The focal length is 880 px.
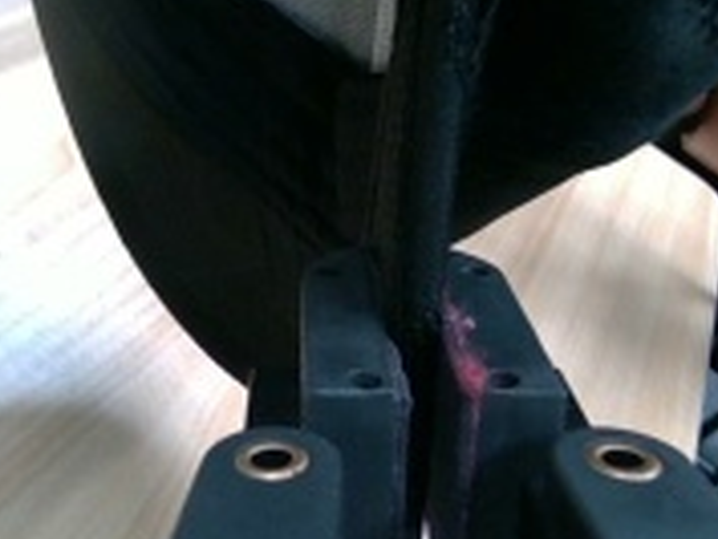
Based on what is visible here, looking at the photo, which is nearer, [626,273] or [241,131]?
[241,131]

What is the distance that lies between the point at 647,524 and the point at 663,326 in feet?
1.208

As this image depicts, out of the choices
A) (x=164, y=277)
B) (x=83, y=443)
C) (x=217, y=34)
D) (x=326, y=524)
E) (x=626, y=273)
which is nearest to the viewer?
(x=326, y=524)

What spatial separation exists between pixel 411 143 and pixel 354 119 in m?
0.029

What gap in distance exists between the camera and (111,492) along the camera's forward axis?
0.768 feet

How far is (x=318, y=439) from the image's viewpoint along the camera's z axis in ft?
0.244

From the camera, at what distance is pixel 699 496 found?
70 mm

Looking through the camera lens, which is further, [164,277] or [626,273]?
[626,273]

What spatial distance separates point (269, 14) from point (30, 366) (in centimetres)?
16.9

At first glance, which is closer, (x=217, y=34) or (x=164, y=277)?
(x=217, y=34)

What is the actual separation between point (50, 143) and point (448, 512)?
268mm

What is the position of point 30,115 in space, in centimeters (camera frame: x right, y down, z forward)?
(-12.2, -5.7, 32.0)

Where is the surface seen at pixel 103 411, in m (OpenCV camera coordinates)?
(-0.074, 0.041, 0.250)

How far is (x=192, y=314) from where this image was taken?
0.182 metres

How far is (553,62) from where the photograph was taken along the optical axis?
3.53 inches

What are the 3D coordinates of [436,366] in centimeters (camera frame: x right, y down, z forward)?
(0.8, 1.0, 9.3)

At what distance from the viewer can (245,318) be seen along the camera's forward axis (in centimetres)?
17.3

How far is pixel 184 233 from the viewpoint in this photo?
0.547 ft

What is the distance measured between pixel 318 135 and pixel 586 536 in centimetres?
7.3

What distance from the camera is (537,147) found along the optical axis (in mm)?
99

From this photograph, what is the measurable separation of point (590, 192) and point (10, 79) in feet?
0.972

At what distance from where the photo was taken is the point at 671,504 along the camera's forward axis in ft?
0.226

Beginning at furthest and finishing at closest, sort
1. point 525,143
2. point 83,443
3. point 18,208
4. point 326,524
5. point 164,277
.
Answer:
point 18,208, point 83,443, point 164,277, point 525,143, point 326,524
